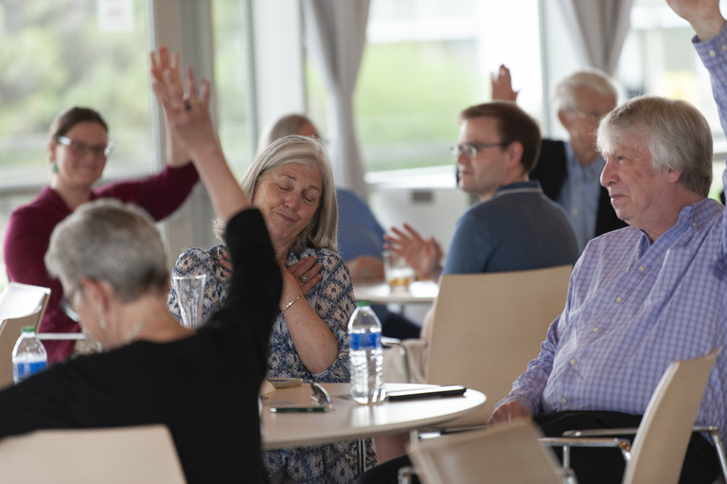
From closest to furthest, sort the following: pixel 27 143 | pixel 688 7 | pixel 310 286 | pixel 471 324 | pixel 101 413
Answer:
pixel 101 413 < pixel 688 7 < pixel 310 286 < pixel 471 324 < pixel 27 143

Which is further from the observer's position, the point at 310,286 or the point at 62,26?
the point at 62,26

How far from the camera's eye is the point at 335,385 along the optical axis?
495 cm

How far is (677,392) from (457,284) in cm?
258

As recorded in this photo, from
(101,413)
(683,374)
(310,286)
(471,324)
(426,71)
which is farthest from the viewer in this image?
(426,71)

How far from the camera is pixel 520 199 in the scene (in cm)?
716

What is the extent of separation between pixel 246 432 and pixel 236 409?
0.06 metres

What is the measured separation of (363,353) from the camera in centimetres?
469

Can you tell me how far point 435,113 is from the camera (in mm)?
15273

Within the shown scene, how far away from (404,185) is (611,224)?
3.97 metres

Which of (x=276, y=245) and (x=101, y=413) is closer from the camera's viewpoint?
(x=101, y=413)

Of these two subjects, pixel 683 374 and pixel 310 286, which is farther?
pixel 310 286

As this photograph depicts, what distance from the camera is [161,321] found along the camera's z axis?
127 inches

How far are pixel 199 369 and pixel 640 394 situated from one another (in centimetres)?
200

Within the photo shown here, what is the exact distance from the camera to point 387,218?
500 inches

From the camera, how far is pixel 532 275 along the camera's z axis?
6.30 metres

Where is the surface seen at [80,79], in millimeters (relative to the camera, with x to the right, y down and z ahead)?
(-1577, -909, 10539)

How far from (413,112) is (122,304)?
39.4 ft

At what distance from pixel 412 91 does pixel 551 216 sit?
26.7 ft

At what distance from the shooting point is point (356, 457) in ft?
17.1

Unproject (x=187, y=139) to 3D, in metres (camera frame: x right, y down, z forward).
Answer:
(-0.31, -0.18, 3.37)

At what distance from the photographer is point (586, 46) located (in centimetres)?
1427

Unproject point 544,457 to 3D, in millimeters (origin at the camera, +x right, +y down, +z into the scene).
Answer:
(309, 367, 3225)
